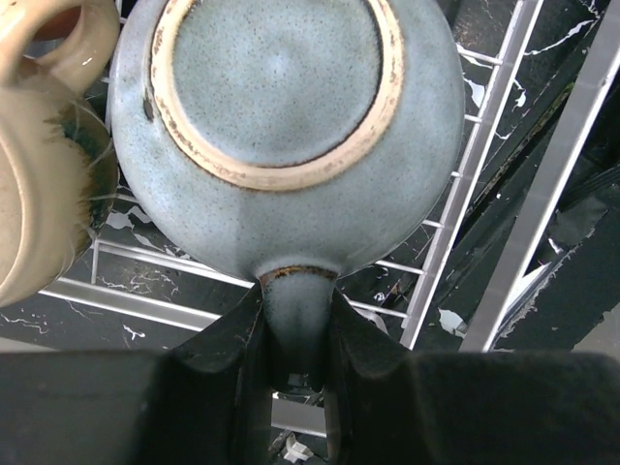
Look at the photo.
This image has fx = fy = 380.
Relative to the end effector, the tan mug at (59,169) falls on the left.
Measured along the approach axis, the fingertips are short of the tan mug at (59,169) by 16 mm.
